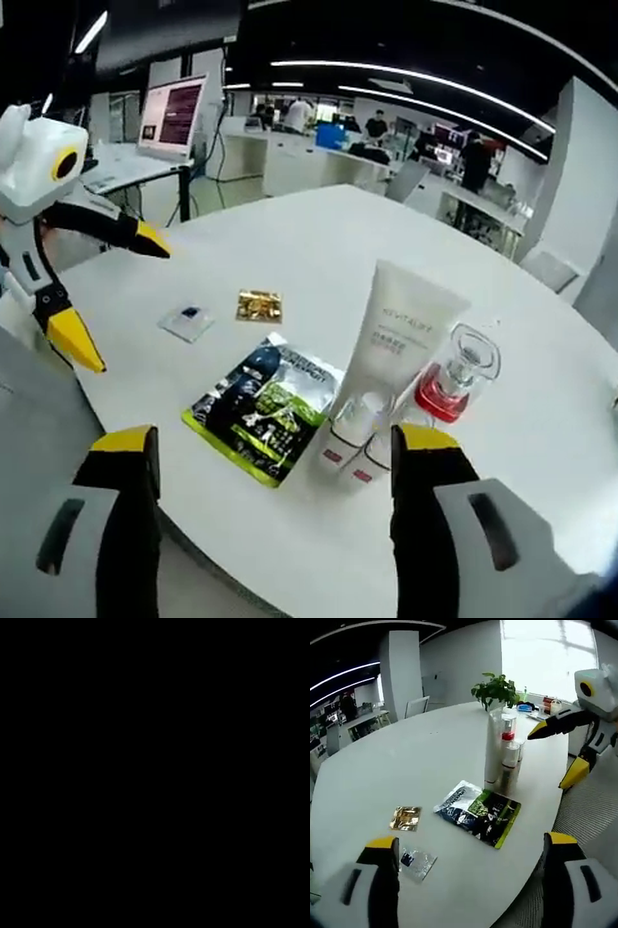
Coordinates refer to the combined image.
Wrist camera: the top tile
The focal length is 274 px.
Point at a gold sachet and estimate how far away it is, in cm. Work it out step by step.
Pixel: (256, 306)
Edges: (237, 305), (281, 308)
Span in pixels = √((281 - 237)² + (308 - 305)²) = 44 px
Actual span ≈ 6.4 cm
Distance from the camera = focal length × actual span / span in pixels = 274 × 6.4 / 44 = 39.9 cm
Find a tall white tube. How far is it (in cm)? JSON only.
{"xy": [395, 335], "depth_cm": 15.5}
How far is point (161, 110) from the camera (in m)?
0.582
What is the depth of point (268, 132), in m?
3.312
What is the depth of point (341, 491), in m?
0.206
